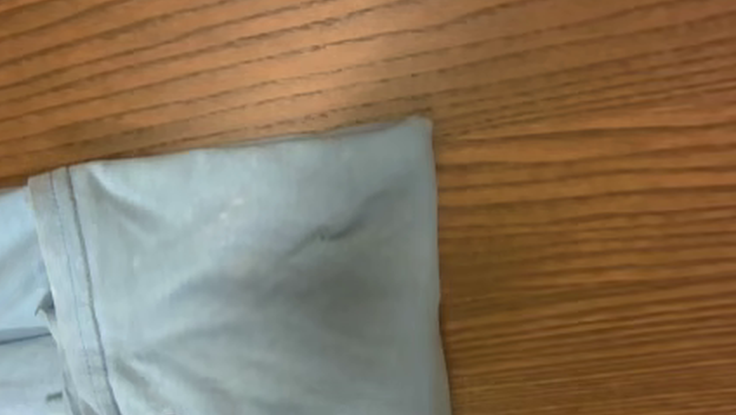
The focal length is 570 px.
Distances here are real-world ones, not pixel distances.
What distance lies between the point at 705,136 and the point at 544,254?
0.08 m

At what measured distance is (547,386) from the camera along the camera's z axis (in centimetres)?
26.7

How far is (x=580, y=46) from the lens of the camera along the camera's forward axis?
24.6 centimetres

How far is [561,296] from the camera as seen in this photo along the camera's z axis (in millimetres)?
261

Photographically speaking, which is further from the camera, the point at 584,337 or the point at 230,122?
the point at 584,337

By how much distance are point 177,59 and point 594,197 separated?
0.19 metres

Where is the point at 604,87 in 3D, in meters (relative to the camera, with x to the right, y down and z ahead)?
(0.096, -0.049, 0.249)

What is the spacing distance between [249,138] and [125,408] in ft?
0.48

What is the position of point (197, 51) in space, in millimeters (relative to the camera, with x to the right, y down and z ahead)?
(-73, -67, 237)

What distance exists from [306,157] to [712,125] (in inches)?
6.64

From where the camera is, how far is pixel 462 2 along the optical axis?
0.790ft

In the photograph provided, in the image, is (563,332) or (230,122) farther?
(563,332)

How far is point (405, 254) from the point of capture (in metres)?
0.25

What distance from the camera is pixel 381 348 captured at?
0.26m

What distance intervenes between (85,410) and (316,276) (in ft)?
0.44

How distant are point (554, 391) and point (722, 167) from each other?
0.391 feet

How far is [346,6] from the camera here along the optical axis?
0.24 meters

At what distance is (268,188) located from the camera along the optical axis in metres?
0.25

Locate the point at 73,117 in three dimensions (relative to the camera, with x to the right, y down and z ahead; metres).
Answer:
(-0.131, -0.040, 0.238)

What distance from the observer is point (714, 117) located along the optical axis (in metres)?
0.25
